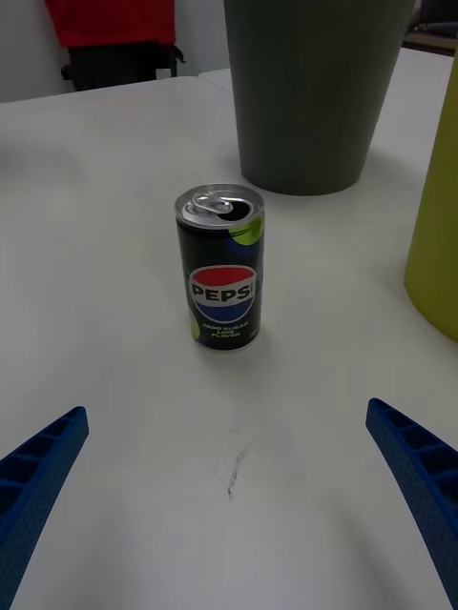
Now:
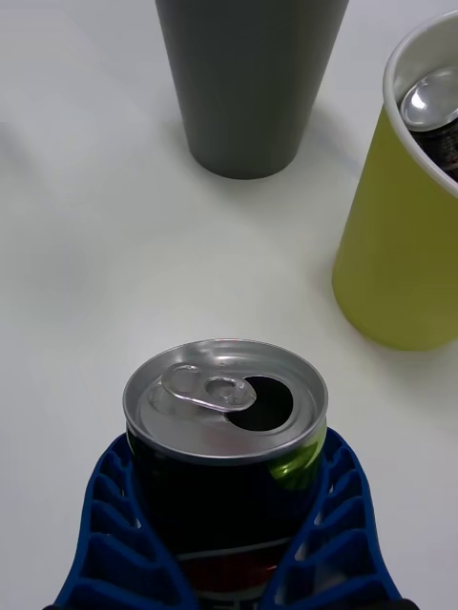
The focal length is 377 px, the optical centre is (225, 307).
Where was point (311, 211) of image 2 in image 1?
[375, 222]
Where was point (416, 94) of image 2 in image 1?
out of view
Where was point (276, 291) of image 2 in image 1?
[329, 285]
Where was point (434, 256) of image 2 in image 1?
out of view
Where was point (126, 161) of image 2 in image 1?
[176, 177]
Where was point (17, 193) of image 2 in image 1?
[61, 190]
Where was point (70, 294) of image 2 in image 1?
[77, 265]
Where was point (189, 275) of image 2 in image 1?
hidden
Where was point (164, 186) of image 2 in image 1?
hidden
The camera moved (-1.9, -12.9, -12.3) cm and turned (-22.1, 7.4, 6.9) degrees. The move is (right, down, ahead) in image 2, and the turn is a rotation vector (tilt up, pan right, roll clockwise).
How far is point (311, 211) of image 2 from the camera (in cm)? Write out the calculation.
In image 1: (375, 222)
Lens distortion: small
Corrected for the turn = (375, 222) rotated by (22.1, -7.4, -6.9) degrees = (321, 35)
Shift in y = 35 − 211 = -176 px
Pixels from centre = 35 − 307 = -272 px
Depth = (focal length × move down − pixels from centre × move ahead) / shift = (377 × (-12.9) − (-272) × (-12.3)) / (-176) = (-4863.3 − 3345.6) / (-176) = -8208.9 / (-176) = 46.6 cm
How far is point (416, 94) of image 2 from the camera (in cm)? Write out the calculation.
In image 1: out of view, so can't triangulate
Estimated depth ≈ 27.5 cm
